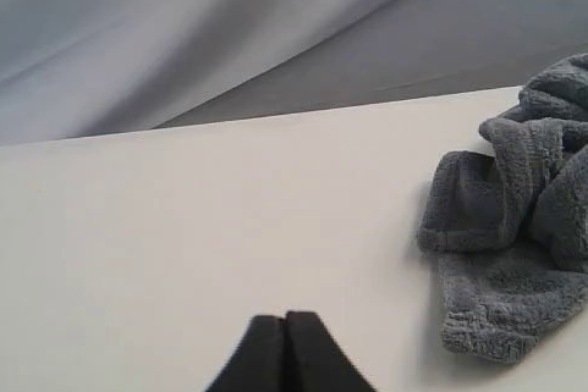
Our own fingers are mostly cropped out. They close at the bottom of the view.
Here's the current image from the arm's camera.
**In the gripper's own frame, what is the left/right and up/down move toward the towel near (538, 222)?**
0.173 metres right, 0.073 metres down

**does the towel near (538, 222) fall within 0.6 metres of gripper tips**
Yes

